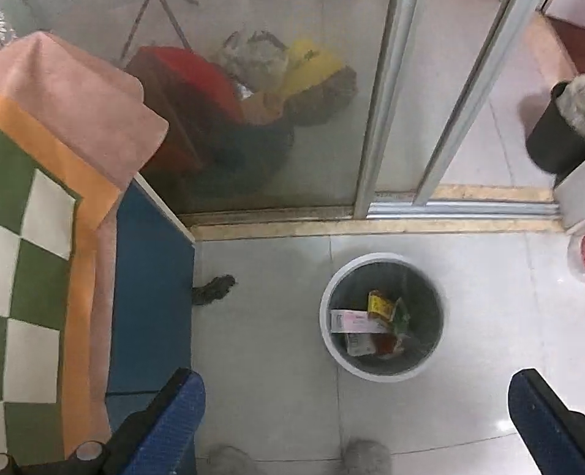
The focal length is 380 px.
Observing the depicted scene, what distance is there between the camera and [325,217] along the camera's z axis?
1.021m

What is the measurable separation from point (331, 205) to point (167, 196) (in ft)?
1.435

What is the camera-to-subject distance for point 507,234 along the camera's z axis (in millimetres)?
975

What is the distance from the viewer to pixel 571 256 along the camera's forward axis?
3.021 feet

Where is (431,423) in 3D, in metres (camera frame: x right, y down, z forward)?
(0.338, 0.471, 0.814)

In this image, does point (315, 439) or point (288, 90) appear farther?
point (315, 439)

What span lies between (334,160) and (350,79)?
0.822 ft

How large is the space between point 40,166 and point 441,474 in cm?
102.4

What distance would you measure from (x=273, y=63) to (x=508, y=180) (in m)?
0.876

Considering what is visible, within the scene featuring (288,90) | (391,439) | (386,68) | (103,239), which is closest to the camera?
(103,239)

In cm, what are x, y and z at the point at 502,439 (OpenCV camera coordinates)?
(54.0, 53.8, 77.4)

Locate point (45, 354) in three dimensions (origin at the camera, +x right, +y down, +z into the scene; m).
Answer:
(-0.254, 0.109, 0.305)

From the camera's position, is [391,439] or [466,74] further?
[391,439]

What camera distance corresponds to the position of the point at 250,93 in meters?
0.592

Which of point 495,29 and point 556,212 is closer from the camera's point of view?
point 495,29

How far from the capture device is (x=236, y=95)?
59.4 cm

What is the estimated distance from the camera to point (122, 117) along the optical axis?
0.421 metres

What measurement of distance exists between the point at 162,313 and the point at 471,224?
84.6cm

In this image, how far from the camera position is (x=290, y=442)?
827mm

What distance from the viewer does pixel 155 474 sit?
7.6cm

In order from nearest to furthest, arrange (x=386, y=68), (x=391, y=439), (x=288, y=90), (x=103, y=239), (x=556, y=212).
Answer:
1. (x=103, y=239)
2. (x=386, y=68)
3. (x=288, y=90)
4. (x=391, y=439)
5. (x=556, y=212)

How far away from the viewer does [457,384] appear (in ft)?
2.766

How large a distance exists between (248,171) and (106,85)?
46.8cm
